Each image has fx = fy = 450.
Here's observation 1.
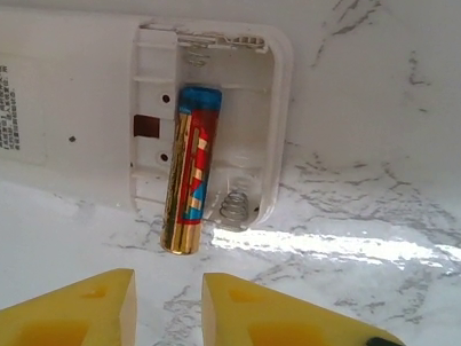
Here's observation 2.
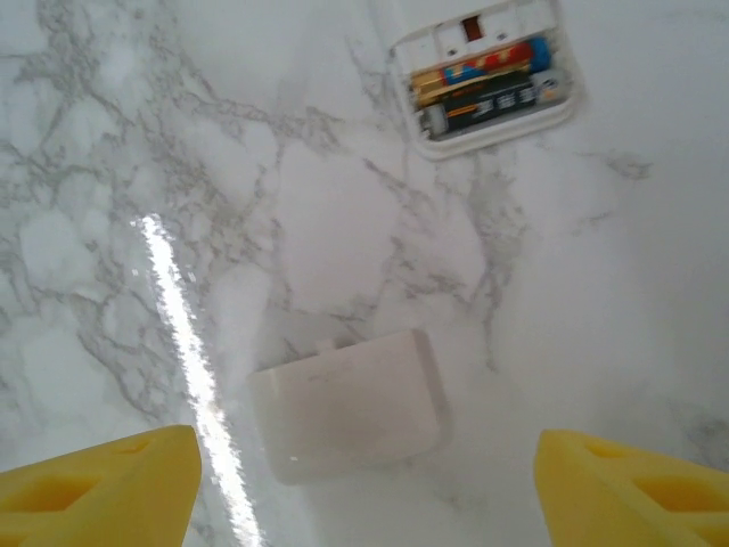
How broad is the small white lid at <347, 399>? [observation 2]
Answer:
38 millimeters
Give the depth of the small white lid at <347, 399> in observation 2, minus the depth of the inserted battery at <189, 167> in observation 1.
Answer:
28 millimeters
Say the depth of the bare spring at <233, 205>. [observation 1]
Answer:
126 millimeters
